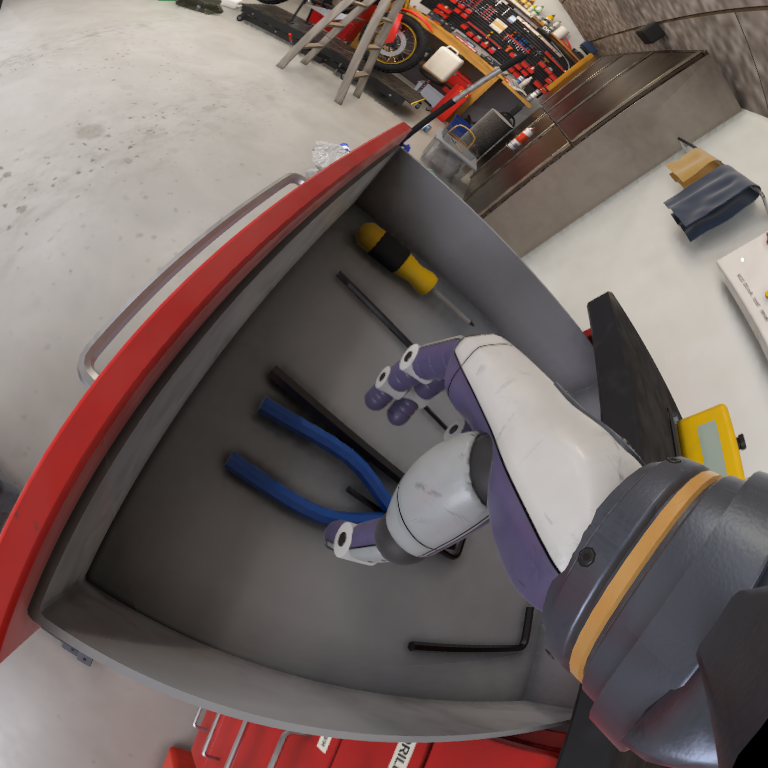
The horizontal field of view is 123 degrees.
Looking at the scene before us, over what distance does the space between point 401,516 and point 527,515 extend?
4.7 cm

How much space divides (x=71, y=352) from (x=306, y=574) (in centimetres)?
102.9

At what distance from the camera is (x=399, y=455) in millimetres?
289

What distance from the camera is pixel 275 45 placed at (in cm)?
212.5

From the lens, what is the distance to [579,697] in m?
0.150

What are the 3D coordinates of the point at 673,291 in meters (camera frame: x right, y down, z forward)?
(0.920, -0.294, 0.854)

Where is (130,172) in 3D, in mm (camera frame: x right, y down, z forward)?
(-1029, -859, 1021)

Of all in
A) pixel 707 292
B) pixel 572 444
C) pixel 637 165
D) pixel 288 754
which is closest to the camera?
pixel 572 444

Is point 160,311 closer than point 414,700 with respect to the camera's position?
Yes

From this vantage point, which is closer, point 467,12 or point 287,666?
point 287,666

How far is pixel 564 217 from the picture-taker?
5.356 feet

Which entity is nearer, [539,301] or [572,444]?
[572,444]

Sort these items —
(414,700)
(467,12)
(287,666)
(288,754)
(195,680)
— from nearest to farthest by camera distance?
(195,680) → (287,666) → (414,700) → (288,754) → (467,12)

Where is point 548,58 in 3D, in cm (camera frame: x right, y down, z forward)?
(205.1, -405.9, 281.8)

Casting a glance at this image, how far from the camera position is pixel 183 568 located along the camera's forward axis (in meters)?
0.167

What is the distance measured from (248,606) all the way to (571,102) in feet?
10.157

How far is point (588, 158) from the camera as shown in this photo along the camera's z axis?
4.384 ft

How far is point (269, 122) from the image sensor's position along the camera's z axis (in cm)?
161.8

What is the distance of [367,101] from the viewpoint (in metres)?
2.491

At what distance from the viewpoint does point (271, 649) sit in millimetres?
174

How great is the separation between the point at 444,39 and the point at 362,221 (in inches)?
174.09

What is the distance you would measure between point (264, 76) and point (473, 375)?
290.7 centimetres
